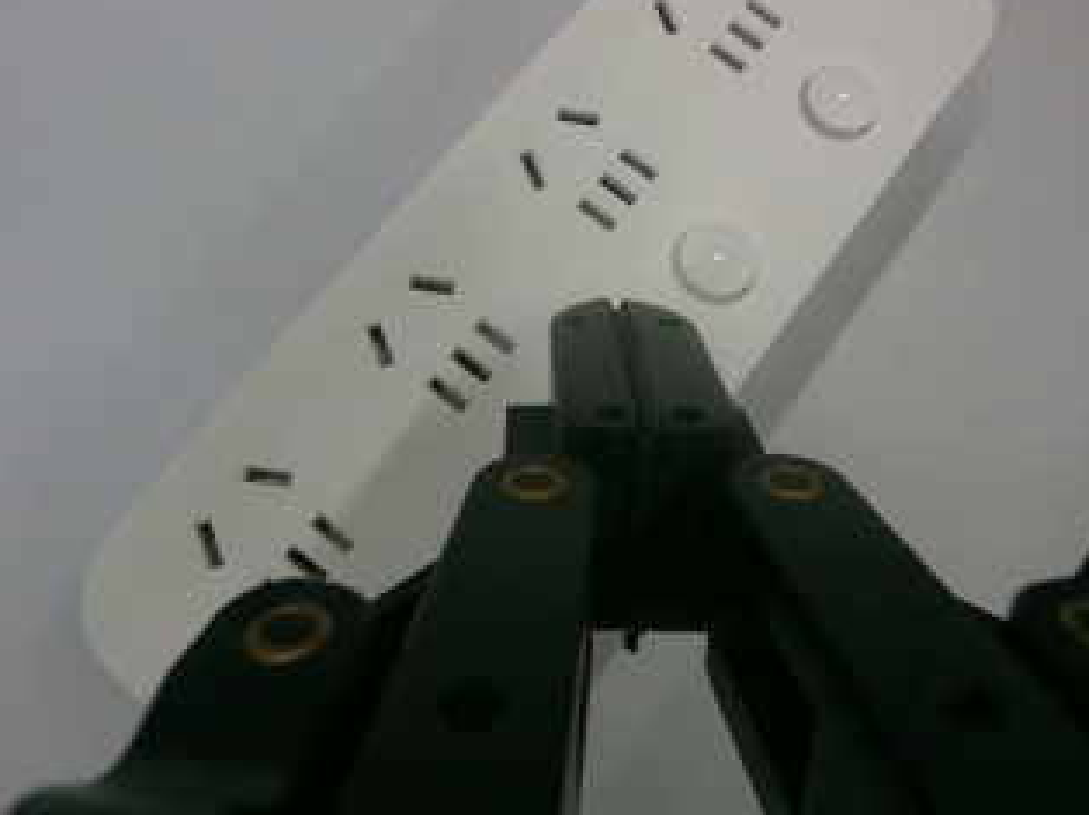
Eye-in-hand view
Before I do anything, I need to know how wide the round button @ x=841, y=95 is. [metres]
0.015
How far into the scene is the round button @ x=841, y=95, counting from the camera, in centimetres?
14.4
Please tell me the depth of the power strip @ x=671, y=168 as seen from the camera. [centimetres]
14.0
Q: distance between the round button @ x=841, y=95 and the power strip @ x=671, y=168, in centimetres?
3.7
